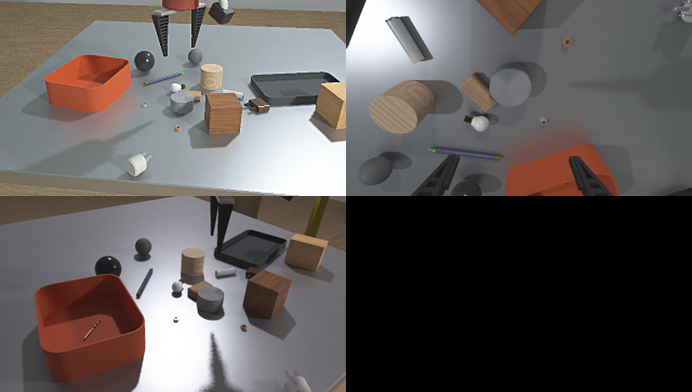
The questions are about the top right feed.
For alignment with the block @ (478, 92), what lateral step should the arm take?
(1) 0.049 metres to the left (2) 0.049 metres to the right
(1) 0.049 metres to the left
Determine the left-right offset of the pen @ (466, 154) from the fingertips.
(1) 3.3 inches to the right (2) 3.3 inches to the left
(2) 3.3 inches to the left
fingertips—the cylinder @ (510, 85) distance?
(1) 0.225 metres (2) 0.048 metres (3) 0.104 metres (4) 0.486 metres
(3) 0.104 metres
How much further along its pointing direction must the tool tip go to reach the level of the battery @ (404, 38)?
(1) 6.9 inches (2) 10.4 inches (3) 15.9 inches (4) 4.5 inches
(4) 4.5 inches
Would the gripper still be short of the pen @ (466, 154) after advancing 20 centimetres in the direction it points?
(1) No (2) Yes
(1) No
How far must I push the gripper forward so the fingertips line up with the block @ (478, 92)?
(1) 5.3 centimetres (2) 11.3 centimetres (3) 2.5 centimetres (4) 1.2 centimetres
(2) 11.3 centimetres
